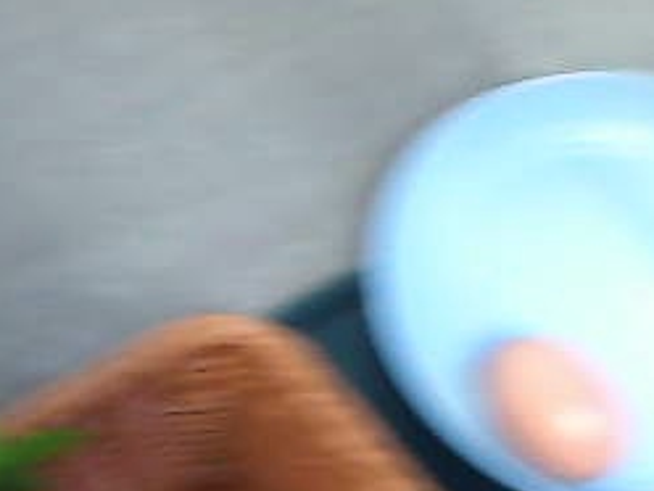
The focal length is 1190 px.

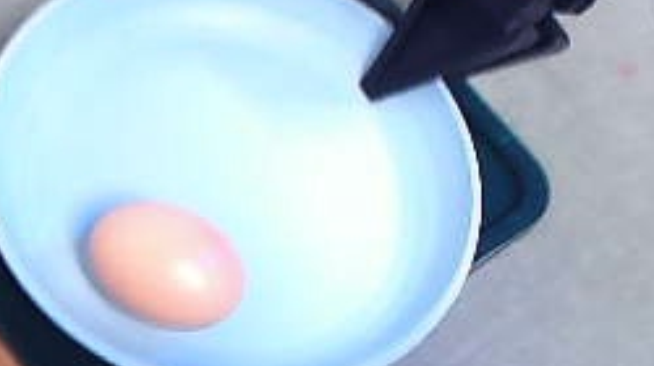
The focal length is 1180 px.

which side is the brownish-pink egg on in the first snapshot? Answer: right
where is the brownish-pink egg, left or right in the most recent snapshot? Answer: left
